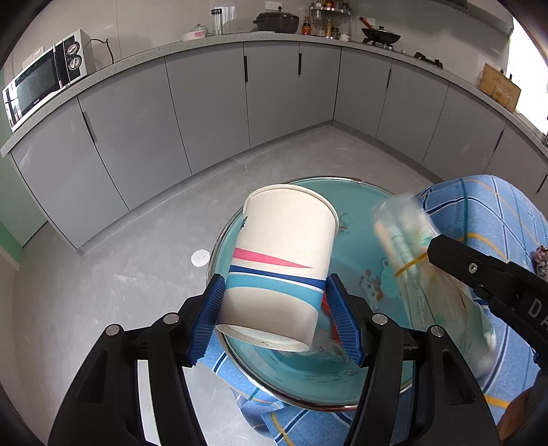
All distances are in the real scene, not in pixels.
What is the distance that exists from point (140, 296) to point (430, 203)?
98.4cm

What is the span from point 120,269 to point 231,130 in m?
0.918

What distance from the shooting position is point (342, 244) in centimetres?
28.8

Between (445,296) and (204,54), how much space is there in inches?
41.84

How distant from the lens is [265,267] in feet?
0.329

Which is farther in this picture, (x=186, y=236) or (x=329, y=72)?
(x=329, y=72)

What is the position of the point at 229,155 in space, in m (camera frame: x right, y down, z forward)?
(-0.259, -0.412, 1.169)

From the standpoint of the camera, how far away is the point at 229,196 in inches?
42.86

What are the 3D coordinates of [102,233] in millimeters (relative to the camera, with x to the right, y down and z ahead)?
(-920, 38, 854)

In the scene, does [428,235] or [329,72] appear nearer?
[428,235]

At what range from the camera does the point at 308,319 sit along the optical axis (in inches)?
3.69

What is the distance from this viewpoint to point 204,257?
856mm

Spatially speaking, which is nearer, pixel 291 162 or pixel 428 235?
pixel 428 235

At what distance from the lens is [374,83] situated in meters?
1.111

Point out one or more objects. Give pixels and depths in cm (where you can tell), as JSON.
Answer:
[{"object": "grey floor", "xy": [137, 257], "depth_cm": 83.9}, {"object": "teal round tray", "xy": [363, 220], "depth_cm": 24.7}, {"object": "microwave", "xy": [41, 79]}, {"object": "white paper cup", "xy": [284, 254], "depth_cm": 10.4}]

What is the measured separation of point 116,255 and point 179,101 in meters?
0.793

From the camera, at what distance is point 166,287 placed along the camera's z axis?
76.0 centimetres

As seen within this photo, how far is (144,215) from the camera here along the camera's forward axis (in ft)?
3.288
